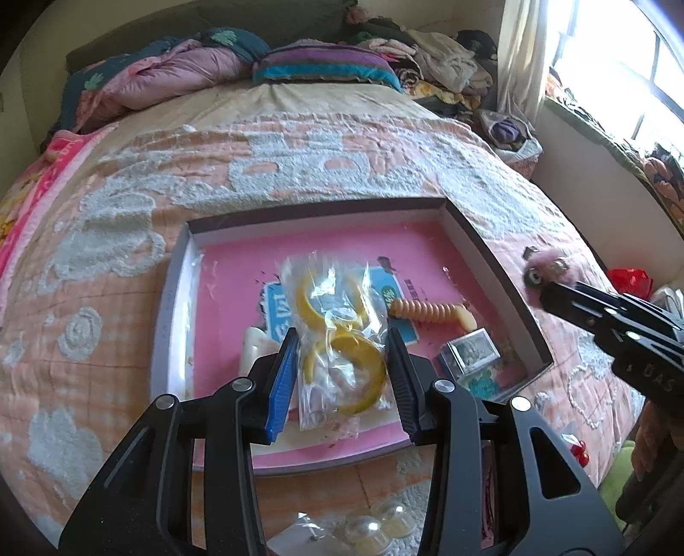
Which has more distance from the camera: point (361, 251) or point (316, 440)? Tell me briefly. Looks like point (361, 251).
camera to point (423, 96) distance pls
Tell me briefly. Roughly 125.1 centimeters.
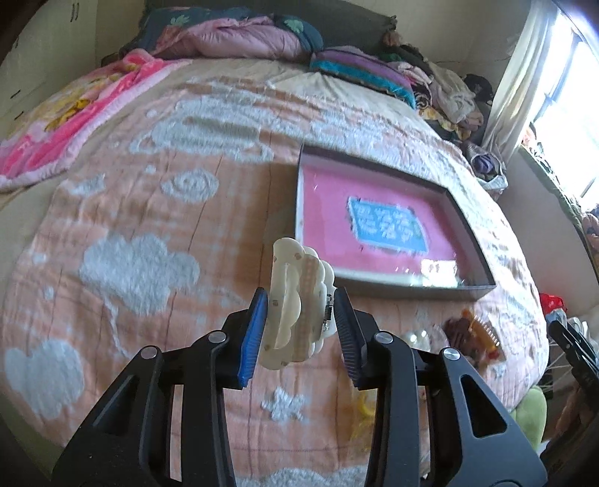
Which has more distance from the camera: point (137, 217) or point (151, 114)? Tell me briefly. Looks like point (151, 114).
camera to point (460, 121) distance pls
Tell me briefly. Roughly 129.1 centimeters.
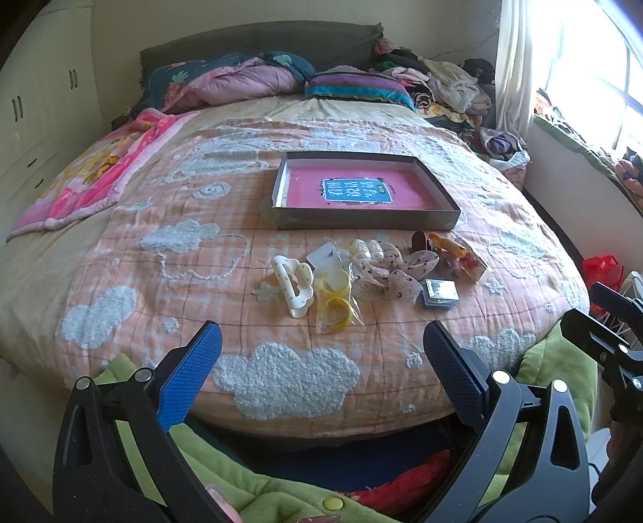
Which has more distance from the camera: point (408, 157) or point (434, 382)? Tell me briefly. Looks like point (408, 157).
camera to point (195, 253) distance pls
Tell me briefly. Roughly 32.6 centimeters.
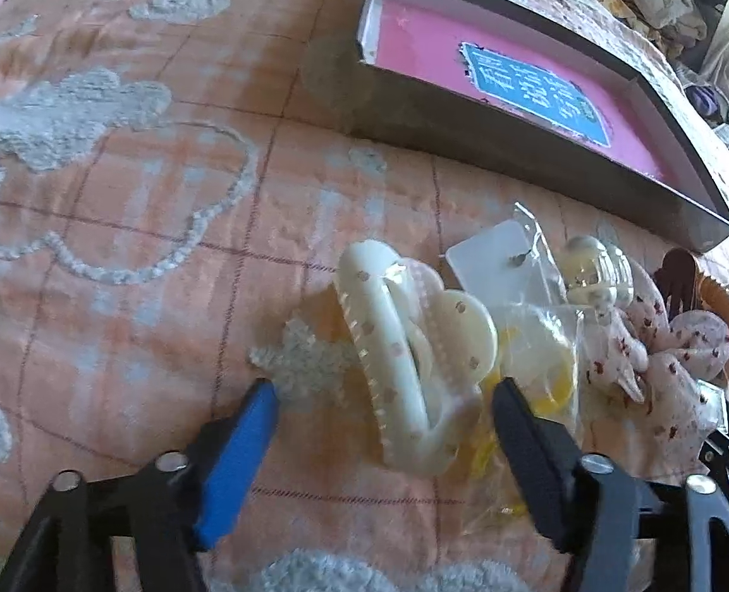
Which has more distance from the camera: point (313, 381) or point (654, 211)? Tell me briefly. Looks like point (654, 211).
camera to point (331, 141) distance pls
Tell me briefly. Roughly 17.0 centimeters.
